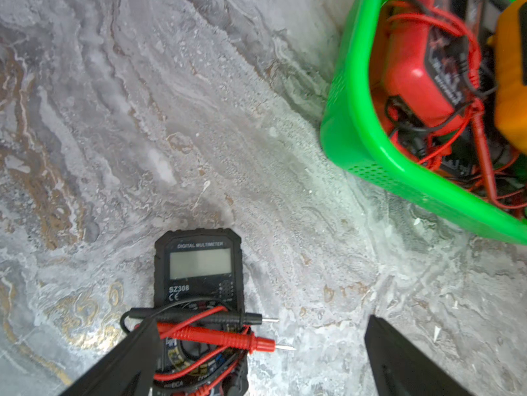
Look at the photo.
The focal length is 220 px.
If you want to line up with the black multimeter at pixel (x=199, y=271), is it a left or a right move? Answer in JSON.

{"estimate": "left"}

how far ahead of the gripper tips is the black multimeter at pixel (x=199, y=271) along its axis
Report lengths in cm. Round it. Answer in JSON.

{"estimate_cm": 6}

